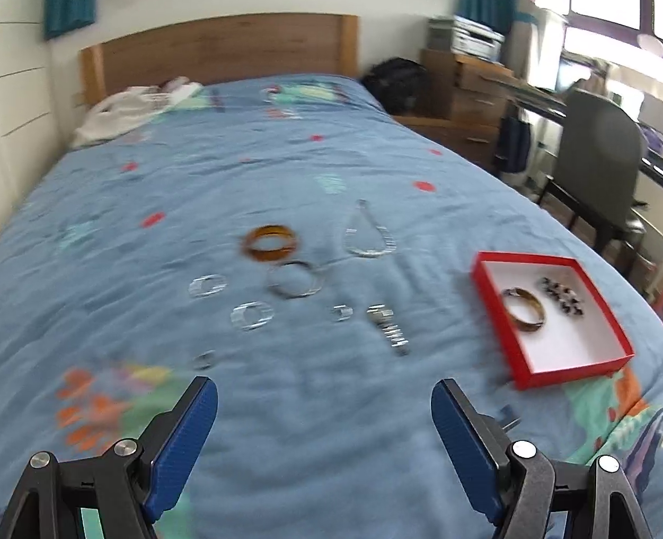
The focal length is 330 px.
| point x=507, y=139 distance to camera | 159.2 centimeters. |
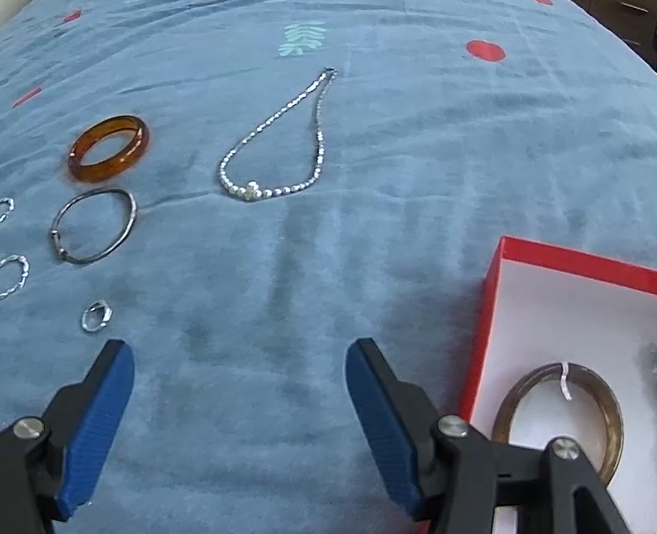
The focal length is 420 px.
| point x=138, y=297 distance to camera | 21.8 centimeters. |
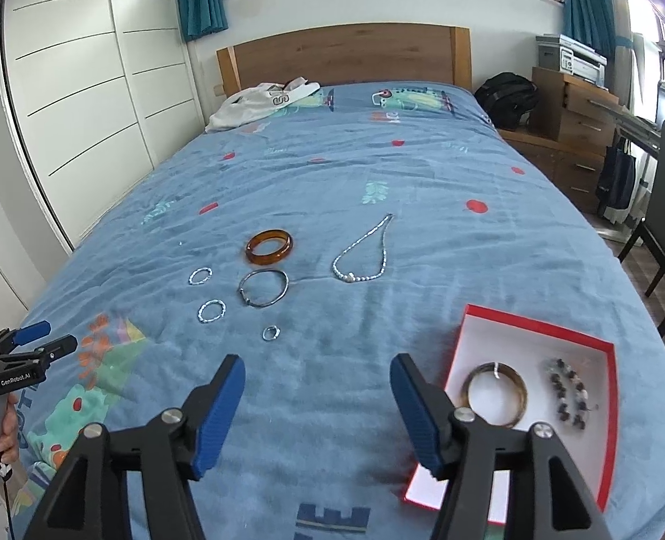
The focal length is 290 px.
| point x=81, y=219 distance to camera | 89.0 centimeters. |
